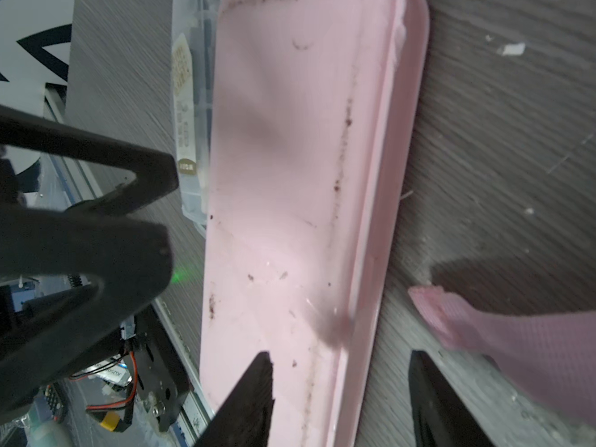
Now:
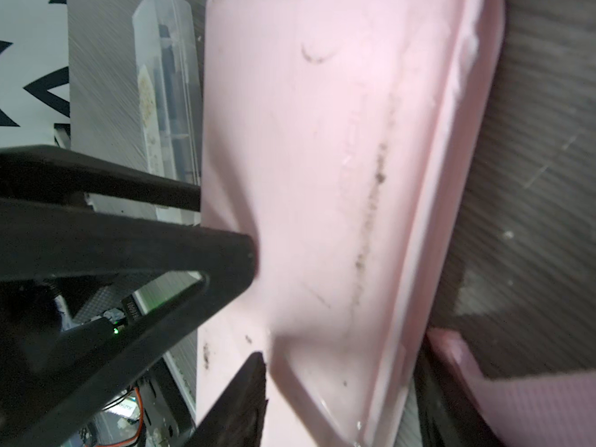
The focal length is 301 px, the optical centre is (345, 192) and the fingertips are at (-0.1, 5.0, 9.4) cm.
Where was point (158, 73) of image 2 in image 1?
[196, 43]
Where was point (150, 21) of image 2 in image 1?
out of view
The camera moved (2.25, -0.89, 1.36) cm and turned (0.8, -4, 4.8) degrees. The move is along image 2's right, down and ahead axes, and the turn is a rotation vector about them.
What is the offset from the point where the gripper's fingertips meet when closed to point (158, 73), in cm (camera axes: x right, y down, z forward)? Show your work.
Match in image 1: (196, 43)
Lens distortion: small
Without the rotation = (196, 43) rotated by (-0.8, 4, -4.8) degrees = (211, 64)
Parallax in x = 211 - 158 = 53 px
Pixels from centre = 211 - 345 = -134 px
Depth = (focal length · move right - pixels from centre · move ahead) / parallax = (301 · 2.25 - (-134) · 1.36) / 53 = (677.25 - (-182.24)) / 53 = 859.49 / 53 = 16.2 cm
Right of the camera ≈ -10.0 cm
Down from the camera ≈ -6.0 cm
From the fingertips = (right, down, depth) - fingertips = (-10.0, -6.0, 16.2) - (-0.1, 5.0, 9.4) = (-9.9, -11.0, 6.8) cm
Between the fingers? no
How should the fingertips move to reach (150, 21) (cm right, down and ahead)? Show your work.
Match in image 1: out of view, so can't triangulate
Depth ≈ 15.7 cm
Right of the camera ≈ -10.2 cm
Down from the camera ≈ -8.4 cm
From the fingertips = (right, down, depth) - fingertips = (-10.2, -8.4, 15.7) - (-0.1, 5.0, 9.4) = (-10.1, -13.4, 6.3) cm
Between the fingers? no
